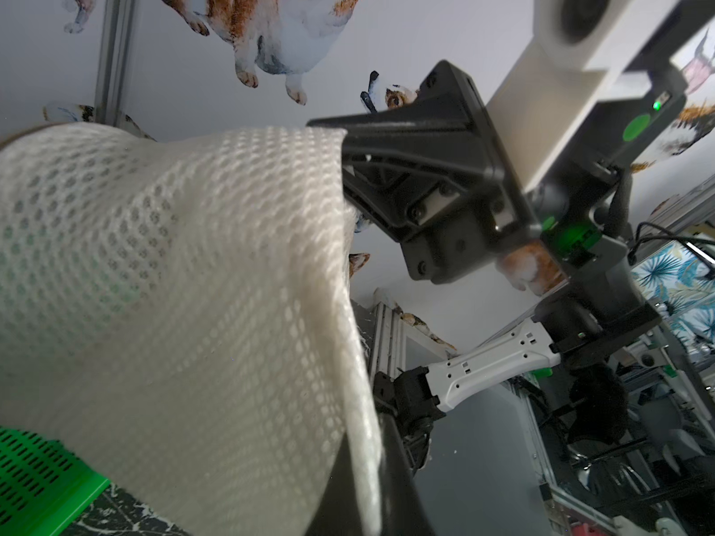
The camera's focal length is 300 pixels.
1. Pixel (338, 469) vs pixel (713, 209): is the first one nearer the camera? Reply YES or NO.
YES
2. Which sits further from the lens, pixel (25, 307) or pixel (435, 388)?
pixel (435, 388)
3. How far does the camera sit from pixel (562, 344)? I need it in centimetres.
42.6 centimetres
